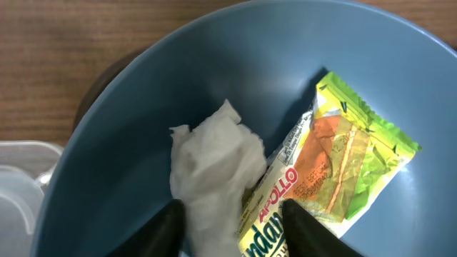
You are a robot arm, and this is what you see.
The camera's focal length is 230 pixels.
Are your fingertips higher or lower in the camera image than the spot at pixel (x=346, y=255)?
Higher
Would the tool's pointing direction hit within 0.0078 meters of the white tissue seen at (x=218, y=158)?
Nope
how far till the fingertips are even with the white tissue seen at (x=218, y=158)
1.2 centimeters
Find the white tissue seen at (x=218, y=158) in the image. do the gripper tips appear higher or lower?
Lower
